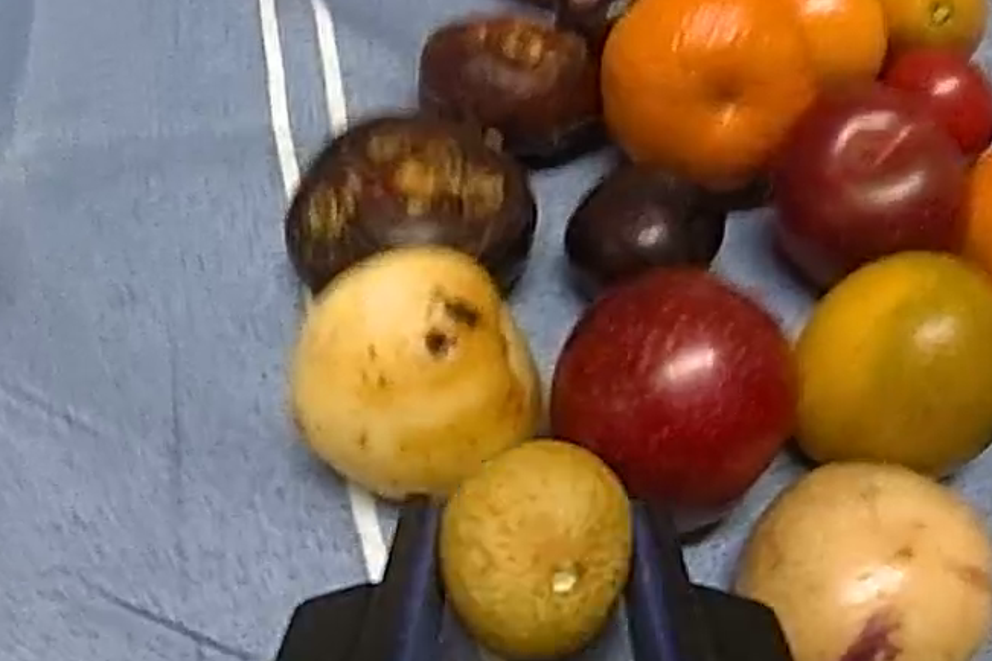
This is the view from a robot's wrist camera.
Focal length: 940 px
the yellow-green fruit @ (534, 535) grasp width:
0.024 m
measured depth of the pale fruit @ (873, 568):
0.118 m
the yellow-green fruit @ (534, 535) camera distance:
0.110 m
